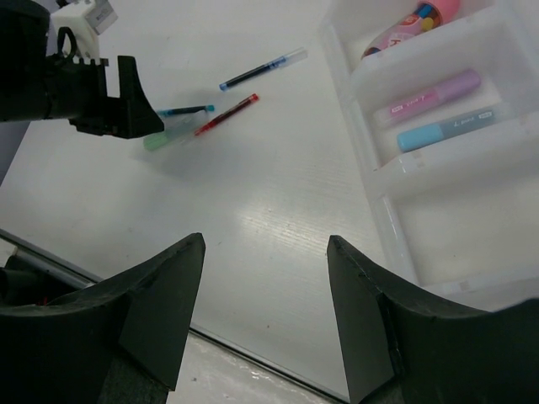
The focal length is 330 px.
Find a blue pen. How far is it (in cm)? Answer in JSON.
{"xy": [298, 55], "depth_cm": 48.4}
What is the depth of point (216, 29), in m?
0.563
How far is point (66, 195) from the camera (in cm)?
58.9
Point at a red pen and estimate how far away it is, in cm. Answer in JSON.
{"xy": [253, 98], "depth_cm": 48.9}
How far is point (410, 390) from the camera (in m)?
0.064
